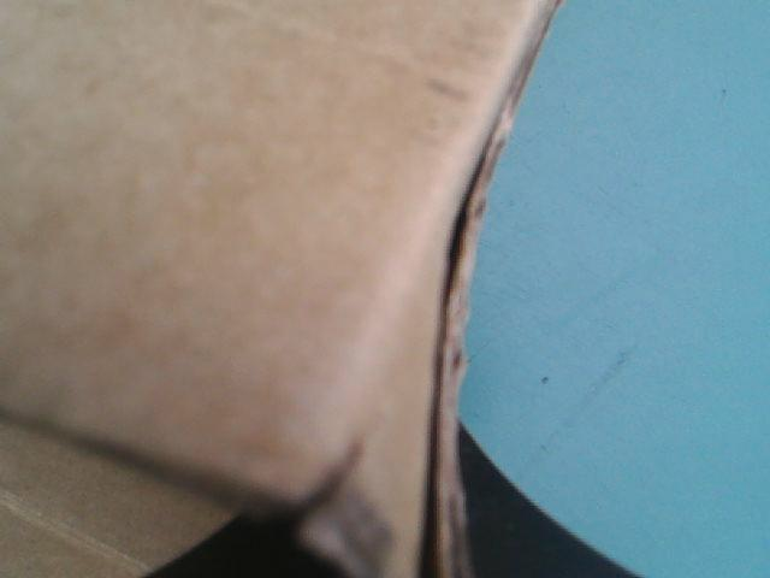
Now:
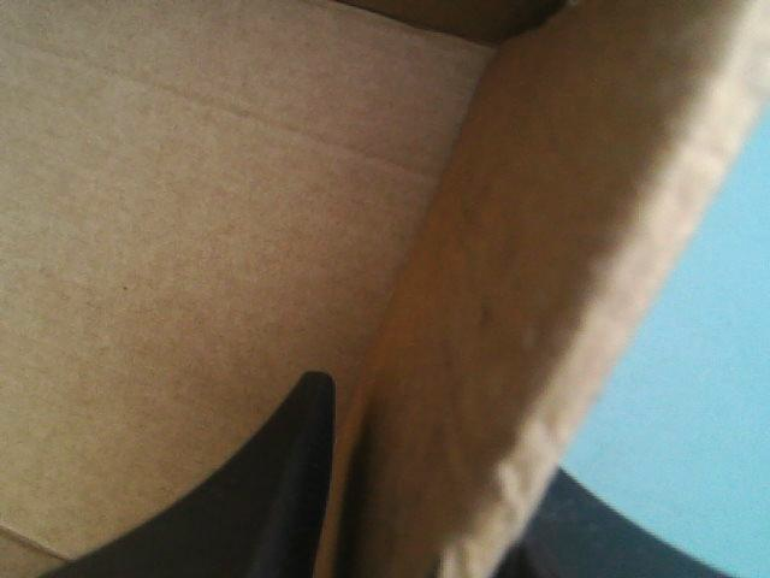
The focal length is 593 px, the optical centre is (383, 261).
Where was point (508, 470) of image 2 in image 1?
moved
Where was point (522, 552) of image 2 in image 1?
on the gripper
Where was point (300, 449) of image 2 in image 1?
on the gripper
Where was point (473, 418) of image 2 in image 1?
on the gripper
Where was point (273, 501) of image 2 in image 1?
on the gripper
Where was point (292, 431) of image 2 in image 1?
on the gripper
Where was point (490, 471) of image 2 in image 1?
on the gripper
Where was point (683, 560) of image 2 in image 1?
on the gripper
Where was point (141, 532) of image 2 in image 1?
on the gripper
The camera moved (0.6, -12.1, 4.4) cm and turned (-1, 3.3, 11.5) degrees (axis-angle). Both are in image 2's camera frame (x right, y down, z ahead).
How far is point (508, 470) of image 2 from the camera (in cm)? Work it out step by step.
Match in image 1: it moved, so can't triangulate
Estimated depth ≈ 6.5 cm
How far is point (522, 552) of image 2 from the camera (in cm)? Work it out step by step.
Match in image 1: it moves with the camera, so can't triangulate
Estimated depth ≈ 6.5 cm
